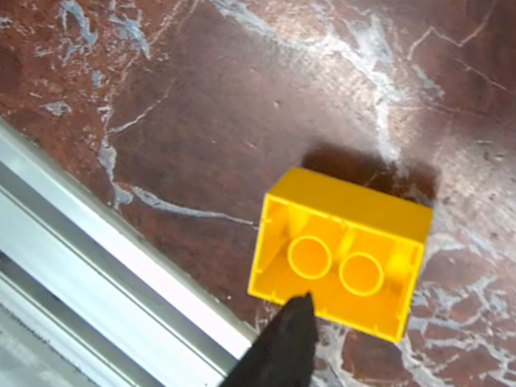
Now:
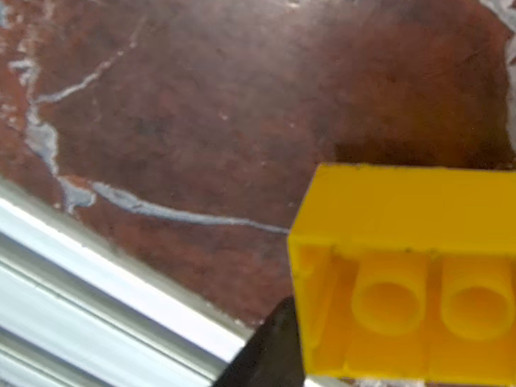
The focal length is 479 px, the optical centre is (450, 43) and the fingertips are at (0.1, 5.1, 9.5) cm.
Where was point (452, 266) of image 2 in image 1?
[350, 238]
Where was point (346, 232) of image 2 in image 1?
[294, 200]
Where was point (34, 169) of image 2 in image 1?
[99, 177]
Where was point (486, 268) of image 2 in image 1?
[369, 244]
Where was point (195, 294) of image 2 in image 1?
[187, 273]
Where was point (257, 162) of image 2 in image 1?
[230, 172]
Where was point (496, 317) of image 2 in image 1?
[371, 280]
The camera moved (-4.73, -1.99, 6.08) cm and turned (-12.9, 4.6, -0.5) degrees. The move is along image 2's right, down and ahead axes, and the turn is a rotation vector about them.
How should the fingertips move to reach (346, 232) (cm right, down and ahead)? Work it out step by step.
Same point in image 1: (294, 200)
Lens distortion: small
With the camera's turn undone = (294, 200) rotated by (12.9, -4.6, 0.5) degrees = (258, 88)
Shift in y = 88 − 232 = -144 px
Pixels from centre = 88 − 43 = 45 px
Depth = (focal length × move down − pixels from centre × move ahead) / shift = (479 × (-1.99) − 45 × 6.08) / (-144) = (-953.21 − 273.6) / (-144) = -1226.81 / (-144) = 8.5 cm
Right of the camera ≈ -1.9 cm
Down from the camera ≈ 3.1 cm
From the fingertips = (right, down, depth) − fingertips = (-1.9, 3.1, 8.5) − (0.1, 5.1, 9.5) = (-2.0, -2.0, -1.0) cm
Would closing now pinch that exact spot? no
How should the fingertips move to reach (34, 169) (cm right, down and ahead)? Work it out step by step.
Same point in image 1: (99, 177)
Lens distortion: small
With the camera's turn undone = (99, 177) rotated by (12.9, -4.6, 0.5) degrees = (50, 67)
Shift in y = 67 − 169 = -102 px
Pixels from centre = 67 − 43 = 24 px
Depth = (focal length × move down − pixels from centre × move ahead) / shift = (479 × (-1.99) − 24 × 6.08) / (-102) = (-953.21 − 145.92) / (-102) = -1099.13 / (-102) = 10.8 cm
Right of the camera = (x − centre x) × depth / focal length = (34 − 450) × 10.8 / 479 = -9.4 cm
Down from the camera = (y − centre y) × depth / focal length = (169 − 43) × 10.8 / 479 = 2.8 cm
From the fingertips = (right, down, depth) − fingertips = (-9.4, 2.8, 10.8) − (0.1, 5.1, 9.5) = (-9.5, -2.3, 1.3) cm
Would closing now pinch that exact spot? no
